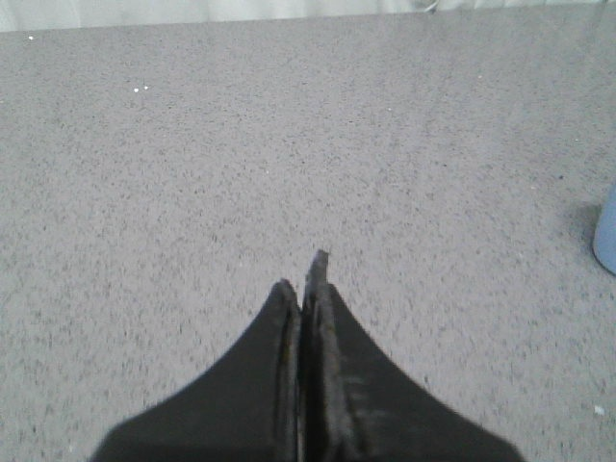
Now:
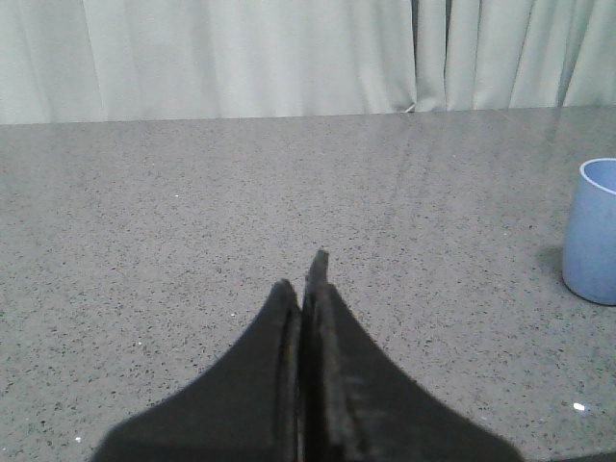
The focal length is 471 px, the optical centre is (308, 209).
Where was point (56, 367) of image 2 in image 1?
[43, 361]
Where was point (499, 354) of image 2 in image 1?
[517, 345]
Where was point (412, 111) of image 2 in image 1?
[434, 9]
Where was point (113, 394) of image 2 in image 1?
[105, 394]
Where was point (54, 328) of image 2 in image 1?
[38, 313]
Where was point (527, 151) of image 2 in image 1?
[564, 69]
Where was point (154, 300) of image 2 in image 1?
[145, 277]
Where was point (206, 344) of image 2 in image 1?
[202, 332]
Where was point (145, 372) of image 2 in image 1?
[139, 367]
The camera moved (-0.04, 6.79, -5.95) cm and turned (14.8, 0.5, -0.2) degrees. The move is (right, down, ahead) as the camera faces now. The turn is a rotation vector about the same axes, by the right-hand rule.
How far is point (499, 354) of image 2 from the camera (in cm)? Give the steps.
Match in image 1: (517, 345)
Lens distortion: small
Without the rotation = (517, 345) rotated by (-14.8, -0.5, 0.2) degrees = (536, 491)
Disparity in y = 491 - 354 = 137 px
Pixels from centre = 491 - 209 = 282 px
Depth = (focal length × move down - pixels from centre × move ahead) / disparity = (471 × 6.79 - 282 × (-5.95)) / 137 = (3198.09 - (-1677.9)) / 137 = 4875.99 / 137 = 35.6 cm
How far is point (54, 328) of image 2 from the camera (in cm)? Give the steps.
Match in image 1: (38, 313)
Lens distortion: small
Without the rotation = (38, 313) rotated by (-14.8, -0.5, 0.2) degrees = (5, 451)
Disparity in y = 451 - 328 = 123 px
Pixels from centre = 451 - 209 = 242 px
Depth = (focal length × move down - pixels from centre × move ahead) / disparity = (471 × 6.79 - 242 × (-5.95)) / 123 = (3198.09 - (-1439.9)) / 123 = 4637.99 / 123 = 37.7 cm
